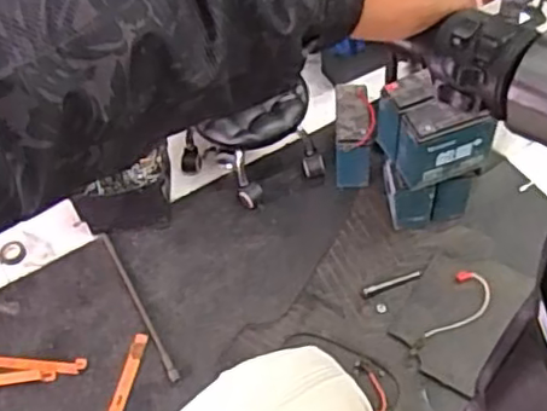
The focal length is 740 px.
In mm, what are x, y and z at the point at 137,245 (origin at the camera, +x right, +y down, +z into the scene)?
(-304, 90, 1649)

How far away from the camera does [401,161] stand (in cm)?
148.0

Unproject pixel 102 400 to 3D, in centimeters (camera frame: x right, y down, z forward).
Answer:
(-33.5, 38.2, 145.0)

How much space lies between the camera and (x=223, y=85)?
419 millimetres

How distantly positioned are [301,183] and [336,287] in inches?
11.13

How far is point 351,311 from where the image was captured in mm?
1524

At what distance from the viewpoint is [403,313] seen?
1511mm

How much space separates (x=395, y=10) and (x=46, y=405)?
1.210 metres

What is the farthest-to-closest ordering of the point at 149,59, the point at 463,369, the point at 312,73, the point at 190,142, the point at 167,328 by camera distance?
the point at 312,73 → the point at 190,142 → the point at 167,328 → the point at 463,369 → the point at 149,59

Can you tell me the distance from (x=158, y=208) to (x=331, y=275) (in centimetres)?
40.6

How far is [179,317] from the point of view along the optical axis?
1553 mm

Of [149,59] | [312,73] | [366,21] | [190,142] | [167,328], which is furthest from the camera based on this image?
[312,73]

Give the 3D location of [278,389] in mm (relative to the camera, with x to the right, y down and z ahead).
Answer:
(4, 148, 593)

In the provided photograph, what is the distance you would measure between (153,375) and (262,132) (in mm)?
555

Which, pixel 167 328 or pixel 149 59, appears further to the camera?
pixel 167 328

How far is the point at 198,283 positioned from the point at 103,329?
220mm

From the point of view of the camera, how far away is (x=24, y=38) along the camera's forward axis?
32.7 centimetres

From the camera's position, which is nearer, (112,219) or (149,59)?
(149,59)

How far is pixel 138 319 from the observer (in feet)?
5.069

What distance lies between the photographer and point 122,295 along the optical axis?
158.3cm

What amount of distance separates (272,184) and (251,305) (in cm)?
30.7

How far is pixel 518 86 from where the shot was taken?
1.525 ft

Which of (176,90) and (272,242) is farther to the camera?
(272,242)
